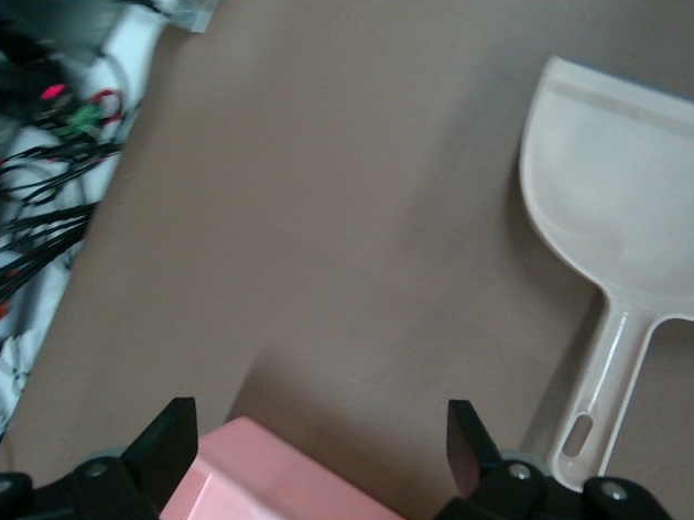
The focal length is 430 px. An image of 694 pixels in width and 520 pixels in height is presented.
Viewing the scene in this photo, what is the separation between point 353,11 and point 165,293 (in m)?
0.320

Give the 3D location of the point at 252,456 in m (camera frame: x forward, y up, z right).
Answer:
(0.341, -0.158, -0.076)

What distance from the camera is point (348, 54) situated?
383mm

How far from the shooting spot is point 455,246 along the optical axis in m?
0.361

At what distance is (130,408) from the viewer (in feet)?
1.422

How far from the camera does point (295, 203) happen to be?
39.4cm

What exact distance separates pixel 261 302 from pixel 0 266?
0.308 meters

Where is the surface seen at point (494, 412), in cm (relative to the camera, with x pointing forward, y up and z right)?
(35.3, -12.7, 12.3)

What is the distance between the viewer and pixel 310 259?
39.0cm

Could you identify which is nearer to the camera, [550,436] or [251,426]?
[550,436]

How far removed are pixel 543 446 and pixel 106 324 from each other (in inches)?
16.97

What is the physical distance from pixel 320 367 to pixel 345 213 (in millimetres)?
141

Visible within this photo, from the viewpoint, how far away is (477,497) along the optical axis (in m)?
0.090

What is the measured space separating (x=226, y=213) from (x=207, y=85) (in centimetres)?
12.7

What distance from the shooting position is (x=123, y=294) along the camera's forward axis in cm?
43.7

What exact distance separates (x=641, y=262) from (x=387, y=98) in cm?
24.3

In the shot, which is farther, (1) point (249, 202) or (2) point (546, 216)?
(1) point (249, 202)

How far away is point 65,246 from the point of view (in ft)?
1.498

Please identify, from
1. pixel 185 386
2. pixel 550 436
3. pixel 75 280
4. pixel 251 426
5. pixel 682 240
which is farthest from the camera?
pixel 75 280

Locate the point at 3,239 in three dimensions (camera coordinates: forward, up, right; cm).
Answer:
(46.8, 2.2, -37.8)

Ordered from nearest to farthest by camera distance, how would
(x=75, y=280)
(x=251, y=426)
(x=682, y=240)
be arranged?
(x=682, y=240) < (x=251, y=426) < (x=75, y=280)

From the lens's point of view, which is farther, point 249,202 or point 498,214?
point 249,202

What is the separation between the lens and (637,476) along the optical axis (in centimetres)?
32.9
